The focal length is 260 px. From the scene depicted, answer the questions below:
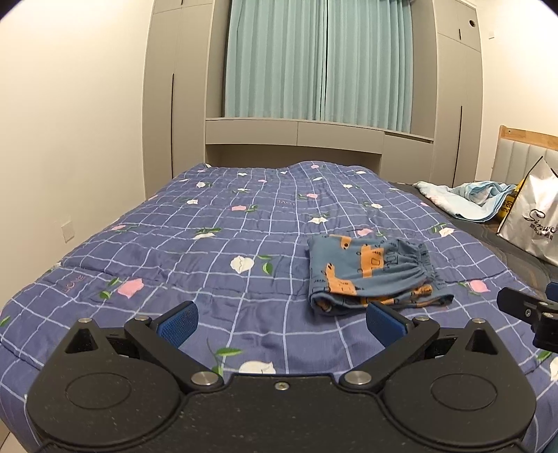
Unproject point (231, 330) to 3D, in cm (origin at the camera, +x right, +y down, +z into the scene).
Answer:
(-6.5, 11.5, 31.5)

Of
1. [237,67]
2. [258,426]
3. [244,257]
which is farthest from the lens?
[237,67]

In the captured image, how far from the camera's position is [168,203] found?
77.9cm

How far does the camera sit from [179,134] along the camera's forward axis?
1851 millimetres

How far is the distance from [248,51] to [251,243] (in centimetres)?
230.0

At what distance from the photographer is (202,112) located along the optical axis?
5.862 feet

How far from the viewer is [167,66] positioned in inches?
63.40

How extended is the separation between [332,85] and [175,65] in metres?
1.416

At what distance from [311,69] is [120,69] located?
1.657m

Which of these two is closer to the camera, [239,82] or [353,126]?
[353,126]

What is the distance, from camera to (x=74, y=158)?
110.7cm

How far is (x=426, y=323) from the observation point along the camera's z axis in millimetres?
86

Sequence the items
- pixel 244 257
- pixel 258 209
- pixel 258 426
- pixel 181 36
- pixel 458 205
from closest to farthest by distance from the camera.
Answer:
1. pixel 258 426
2. pixel 244 257
3. pixel 258 209
4. pixel 458 205
5. pixel 181 36

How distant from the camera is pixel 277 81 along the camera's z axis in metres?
2.108

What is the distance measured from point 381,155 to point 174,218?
69.94 inches

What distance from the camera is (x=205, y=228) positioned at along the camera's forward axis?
612 mm

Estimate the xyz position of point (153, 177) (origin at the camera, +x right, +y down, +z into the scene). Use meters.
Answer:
(-1.082, -0.528, 1.983)

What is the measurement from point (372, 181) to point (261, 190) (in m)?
0.539

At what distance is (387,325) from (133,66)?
89.71 inches

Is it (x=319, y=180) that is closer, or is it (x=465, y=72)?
(x=319, y=180)

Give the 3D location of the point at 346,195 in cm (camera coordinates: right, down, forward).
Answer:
(22.6, -15.7, 89.2)

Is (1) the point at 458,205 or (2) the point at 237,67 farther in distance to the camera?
(2) the point at 237,67

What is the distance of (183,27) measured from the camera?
4.830ft
